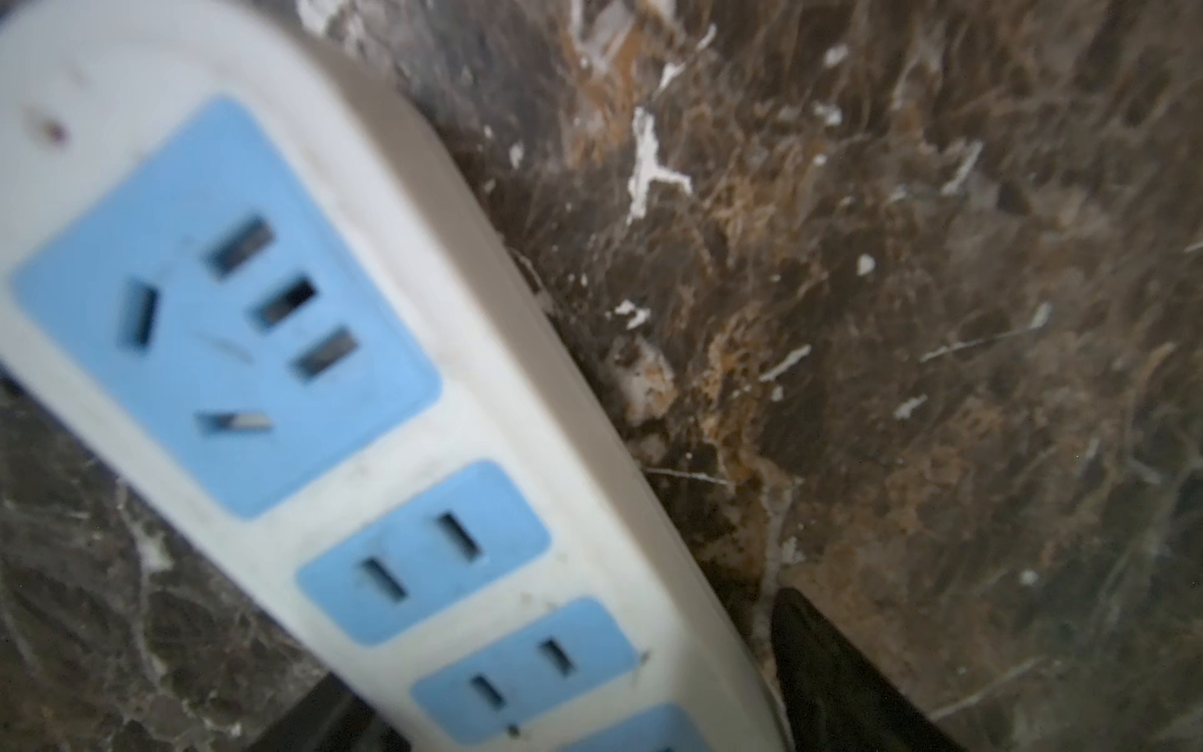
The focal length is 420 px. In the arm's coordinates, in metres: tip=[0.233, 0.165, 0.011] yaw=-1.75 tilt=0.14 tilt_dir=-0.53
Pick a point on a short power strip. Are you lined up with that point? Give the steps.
Short power strip: at (248, 338)
Spot straight below the gripper: (596, 602)
Offset right in the picture ≈ -0.041 m
Offset up in the picture ≈ 0.067 m
Picture right, in the arm's axes = (cos(yaw), sin(yaw)) = (cos(-1.75), sin(-1.75)) = (-0.178, -0.984)
Picture up, in the arm's axes = (-sin(yaw), cos(yaw)) = (0.984, -0.178)
Move = offset right · picture right + offset up · picture up = -0.041 · (-0.178, -0.984) + 0.067 · (0.984, -0.178) = (0.073, 0.028) m
Target = tip + move = (0.233, 0.165) + (0.073, 0.028) = (0.306, 0.193) m
Distance to move = √(0.073² + 0.028²) = 0.078 m
Lined up (within 0.02 m)? 0.078 ≥ 0.02, so no
